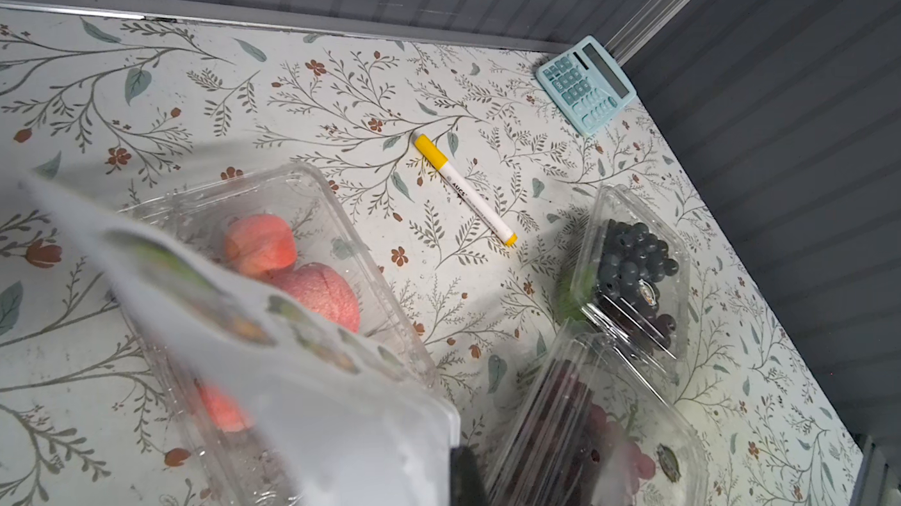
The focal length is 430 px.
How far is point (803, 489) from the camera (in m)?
0.524
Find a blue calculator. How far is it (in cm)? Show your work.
Pixel: (584, 82)
Edges: (562, 53), (612, 117)
Size in pixels = √((612 - 562)² + (117 - 53)²) = 81 px
Actual size ≈ 11.7 cm
Distance from the camera = focal length · actual size / size in pixels = 430 · 11.7 / 81 = 62.1 cm
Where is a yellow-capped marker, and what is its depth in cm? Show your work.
Pixel: (435, 157)
Edges: (417, 137), (513, 243)
Size in pixels = √((513 - 417)² + (243 - 137)²) = 143 px
Actual size ≈ 14.0 cm
Distance from the camera = focal length · actual size / size in pixels = 430 · 14.0 / 143 = 42.1 cm
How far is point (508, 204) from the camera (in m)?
0.476
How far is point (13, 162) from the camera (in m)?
0.261
